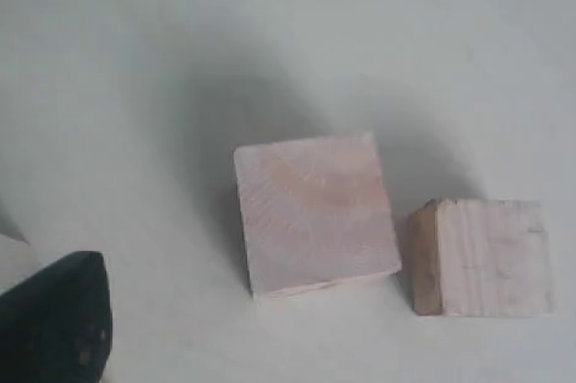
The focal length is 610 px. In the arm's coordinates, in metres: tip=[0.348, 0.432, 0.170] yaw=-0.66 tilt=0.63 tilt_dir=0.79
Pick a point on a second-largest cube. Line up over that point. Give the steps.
Second-largest cube: at (315, 211)
Where the gripper would land: (314, 291)
Gap right in the picture ≈ 0.000 m
Gap up in the picture ≈ 0.031 m
Picture right, in the arm's axes = (cos(yaw), sin(yaw)) = (cos(-0.66), sin(-0.66)) = (0.790, -0.613)
Picture up, in the arm's axes = (-sin(yaw), cos(yaw)) = (0.613, 0.790)
Move = gap right × picture right + gap up × picture up = 0.000 × (0.790, -0.613) + 0.031 × (0.613, 0.790) = (0.019, 0.024) m
Target = tip + move = (0.348, 0.432) + (0.019, 0.024) = (0.367, 0.456) m
Distance to move = √(0.019² + 0.024²) = 0.031 m
Already lined up (within 0.02 m)? 0.031 ≥ 0.02, so no
